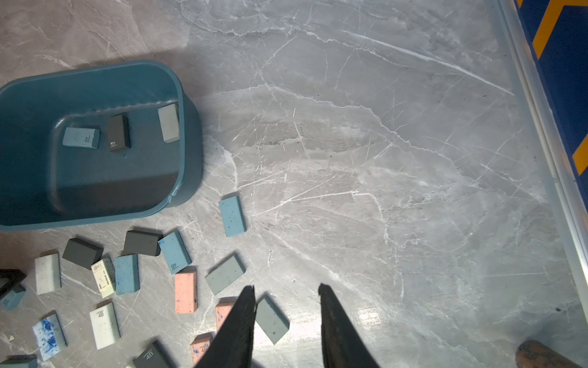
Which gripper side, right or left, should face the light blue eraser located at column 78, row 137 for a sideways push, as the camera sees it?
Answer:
left
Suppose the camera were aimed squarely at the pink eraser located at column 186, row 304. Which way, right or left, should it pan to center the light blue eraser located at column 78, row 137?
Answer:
left
